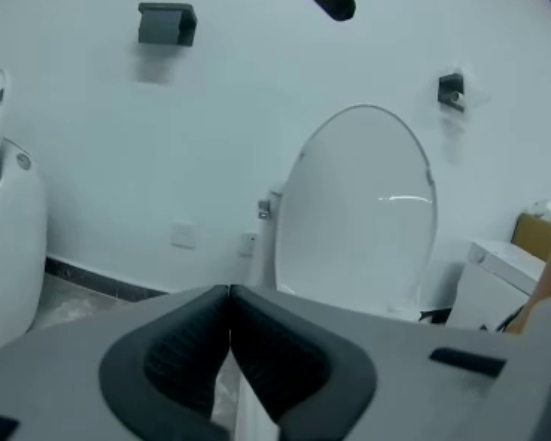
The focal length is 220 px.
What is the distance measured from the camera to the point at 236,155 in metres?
0.750

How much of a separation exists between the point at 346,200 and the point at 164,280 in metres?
0.772

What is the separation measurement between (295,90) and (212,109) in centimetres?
30.5

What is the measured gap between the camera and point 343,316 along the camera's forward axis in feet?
0.286

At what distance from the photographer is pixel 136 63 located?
58.4 cm

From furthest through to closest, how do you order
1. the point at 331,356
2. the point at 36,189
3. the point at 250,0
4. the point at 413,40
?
1. the point at 413,40
2. the point at 250,0
3. the point at 36,189
4. the point at 331,356

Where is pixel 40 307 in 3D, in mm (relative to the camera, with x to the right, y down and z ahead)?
(-902, 411, 602)

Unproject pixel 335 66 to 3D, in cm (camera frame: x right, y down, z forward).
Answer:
(24.4, -54.7, 70.5)

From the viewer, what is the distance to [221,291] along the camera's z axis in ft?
0.350

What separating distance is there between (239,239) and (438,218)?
0.631 m

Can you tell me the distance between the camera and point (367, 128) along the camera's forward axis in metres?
0.473

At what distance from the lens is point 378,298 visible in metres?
0.518

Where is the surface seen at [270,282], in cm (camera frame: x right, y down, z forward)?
(-0.9, 13.0, 47.9)

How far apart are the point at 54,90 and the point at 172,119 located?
0.578 m

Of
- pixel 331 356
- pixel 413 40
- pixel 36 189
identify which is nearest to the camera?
pixel 331 356

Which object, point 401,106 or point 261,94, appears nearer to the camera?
point 261,94

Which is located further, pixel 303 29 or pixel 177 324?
pixel 303 29

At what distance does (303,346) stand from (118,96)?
93.1cm

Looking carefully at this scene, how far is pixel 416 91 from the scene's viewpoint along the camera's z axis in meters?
0.785

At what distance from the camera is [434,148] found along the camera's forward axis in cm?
87.8

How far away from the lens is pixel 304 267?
485 mm

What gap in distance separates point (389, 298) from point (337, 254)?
0.176 meters

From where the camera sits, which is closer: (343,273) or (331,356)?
(331,356)
